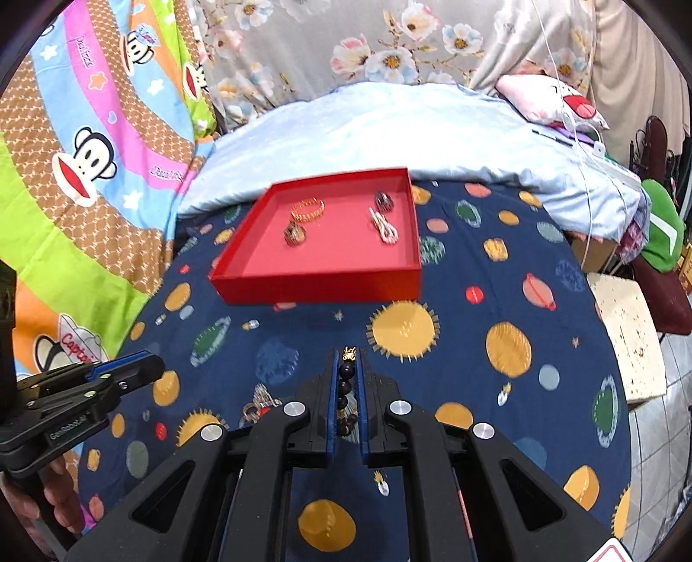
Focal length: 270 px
how far past the point at (x=314, y=481) is the point at (x=343, y=230), depth-wise
I need it in mm. Use a full sentence. -> Along the optical axis, the point at (x=343, y=230) is offset behind the point at (x=314, y=481) by 206 mm.
Estimate depth: the point at (x=516, y=285). I need it in mm. Use a full sentence. -> The point at (x=516, y=285) has a depth from the camera of 266 mm.
Range to the point at (x=414, y=493)? I need it in mm. Use a full sentence. -> The camera is separated from the point at (x=414, y=493) by 50 mm.
Who is nearer to the camera, the point at (x=199, y=253) or the point at (x=403, y=238)? Use a full sentence. -> Of the point at (x=199, y=253) and the point at (x=403, y=238), the lower depth value goes to the point at (x=403, y=238).
What's the depth of the point at (x=121, y=282) in this frame? I need it in mm. Use a full sentence. -> By my estimate, the point at (x=121, y=282) is 390 mm from the camera.
What distance separates the point at (x=403, y=238) from the point at (x=314, y=481)? I need it in mm. Use a full sentence. -> The Euclidean distance from the point at (x=403, y=238) to the point at (x=314, y=481) measures 301 mm.
